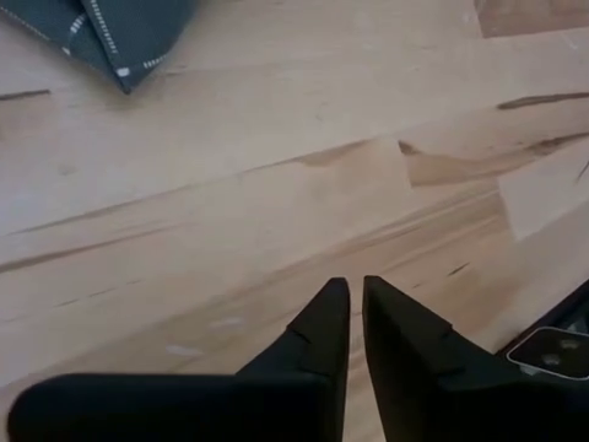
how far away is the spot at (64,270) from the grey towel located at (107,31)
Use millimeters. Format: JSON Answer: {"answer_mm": 81}
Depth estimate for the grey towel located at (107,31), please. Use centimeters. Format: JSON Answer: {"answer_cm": 13.2}
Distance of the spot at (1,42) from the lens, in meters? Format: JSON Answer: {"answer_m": 0.135}
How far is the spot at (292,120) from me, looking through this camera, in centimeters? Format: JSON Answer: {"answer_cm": 18.7}
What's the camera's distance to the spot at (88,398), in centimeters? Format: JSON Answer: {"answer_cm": 3.6}
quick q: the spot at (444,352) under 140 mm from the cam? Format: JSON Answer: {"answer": true}
